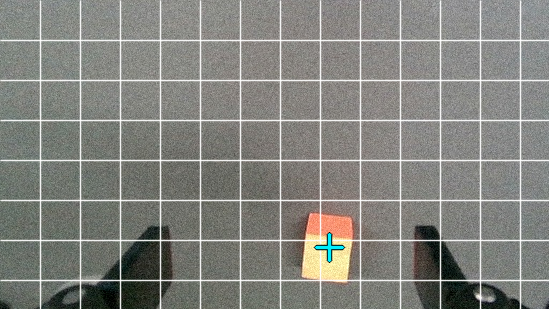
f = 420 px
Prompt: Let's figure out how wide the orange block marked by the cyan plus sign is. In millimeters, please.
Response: roughly 61 mm

